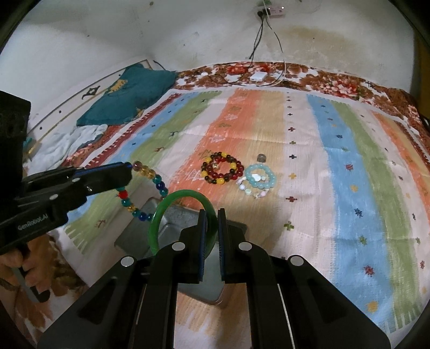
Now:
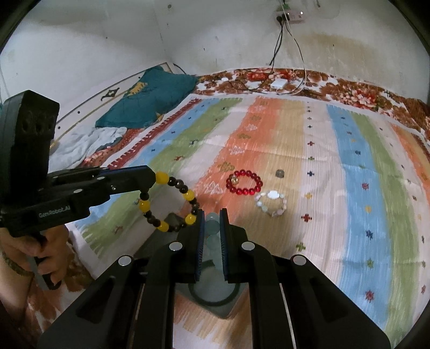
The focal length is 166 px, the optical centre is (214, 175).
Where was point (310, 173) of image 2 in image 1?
[293, 156]
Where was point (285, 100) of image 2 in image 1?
[265, 91]
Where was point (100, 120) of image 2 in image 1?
[81, 119]
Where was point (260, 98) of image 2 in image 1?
[240, 90]
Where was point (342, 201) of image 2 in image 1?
[326, 181]
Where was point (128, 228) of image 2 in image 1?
[111, 220]
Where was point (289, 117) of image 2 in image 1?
[269, 107]
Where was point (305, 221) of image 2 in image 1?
[291, 201]
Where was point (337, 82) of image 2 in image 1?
[317, 74]
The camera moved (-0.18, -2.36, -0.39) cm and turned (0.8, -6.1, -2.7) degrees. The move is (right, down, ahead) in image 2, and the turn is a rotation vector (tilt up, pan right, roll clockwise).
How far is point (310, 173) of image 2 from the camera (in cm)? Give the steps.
Same point in image 1: (293, 156)
Lens distortion: too large to triangulate
Depth ≈ 31.2 cm
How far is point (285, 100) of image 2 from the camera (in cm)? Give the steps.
Same point in image 1: (265, 91)
Lens distortion: too large to triangulate
Depth ≈ 61.1 cm
